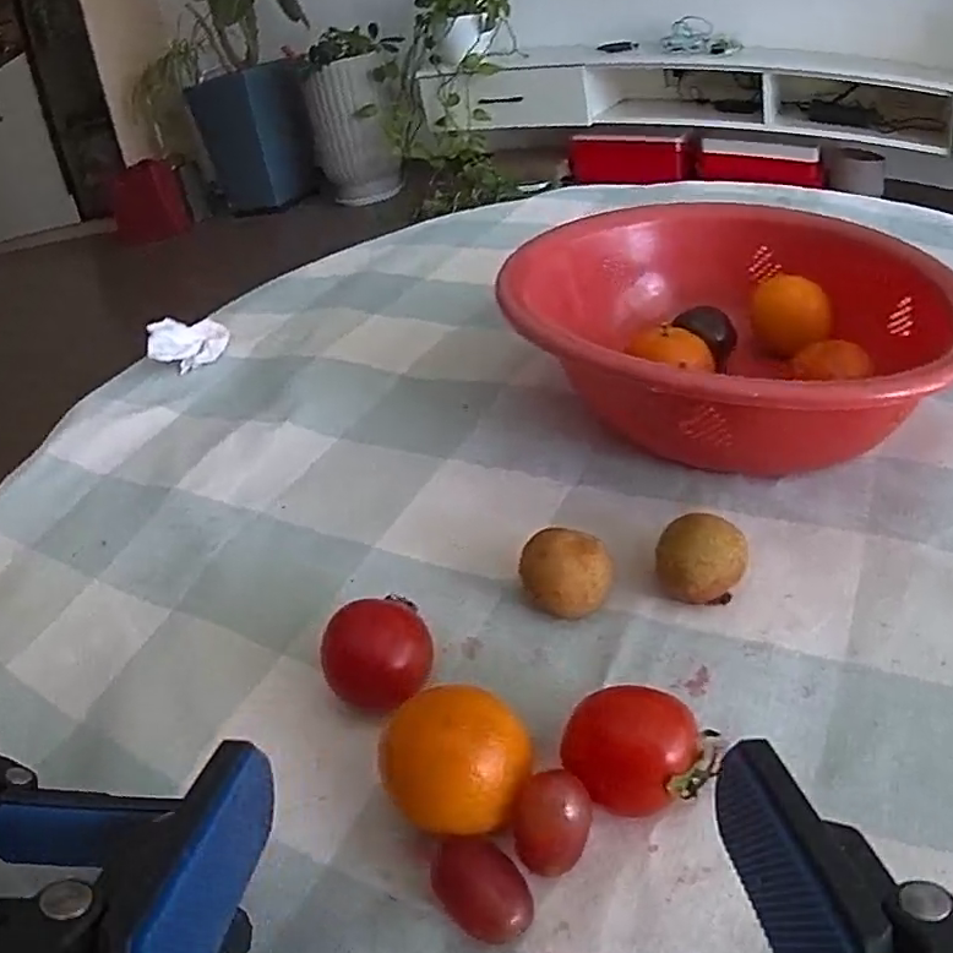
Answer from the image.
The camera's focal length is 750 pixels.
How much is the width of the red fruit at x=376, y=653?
1.2 inches
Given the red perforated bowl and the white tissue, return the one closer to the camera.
the red perforated bowl
